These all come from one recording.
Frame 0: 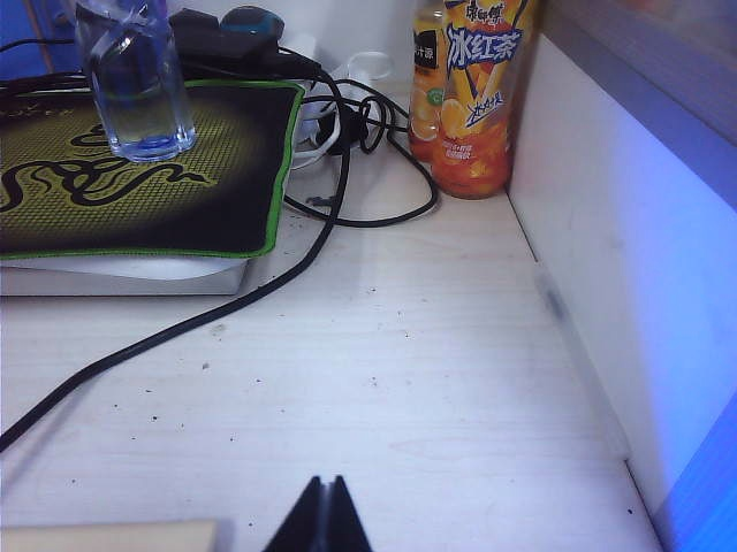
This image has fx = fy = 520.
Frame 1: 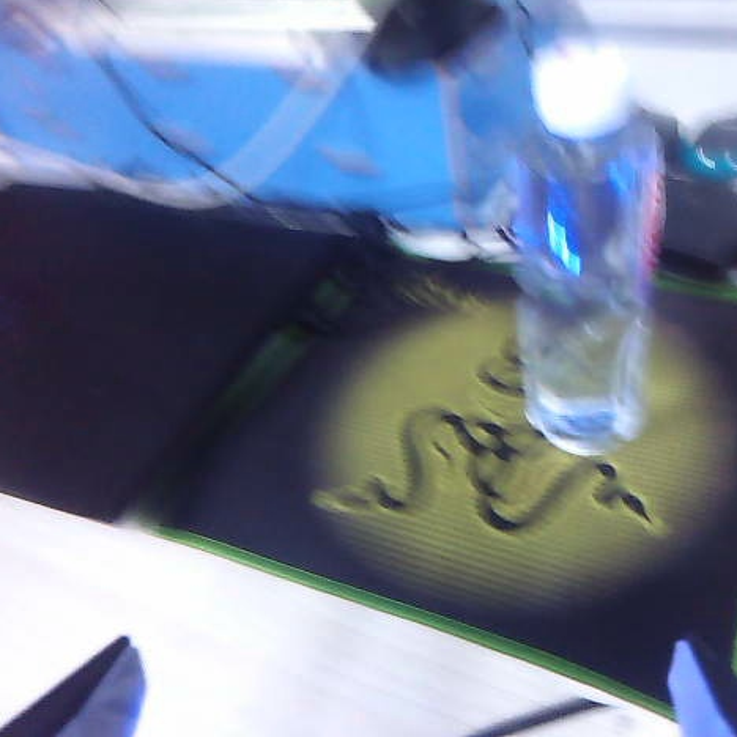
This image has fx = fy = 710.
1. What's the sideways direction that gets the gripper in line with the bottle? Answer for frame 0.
left
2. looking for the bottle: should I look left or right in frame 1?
right
